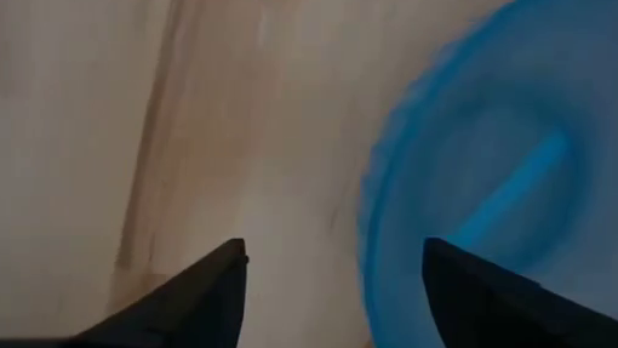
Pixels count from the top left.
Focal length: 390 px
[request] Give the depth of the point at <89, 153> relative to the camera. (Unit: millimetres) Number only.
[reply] 159
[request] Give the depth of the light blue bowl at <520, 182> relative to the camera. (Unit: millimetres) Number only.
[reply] 184
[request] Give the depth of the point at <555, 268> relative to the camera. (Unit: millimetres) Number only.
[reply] 192
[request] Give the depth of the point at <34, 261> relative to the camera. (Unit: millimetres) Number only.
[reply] 165
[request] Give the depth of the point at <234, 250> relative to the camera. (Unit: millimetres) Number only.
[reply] 92
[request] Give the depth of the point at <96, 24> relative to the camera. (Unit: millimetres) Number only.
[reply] 150
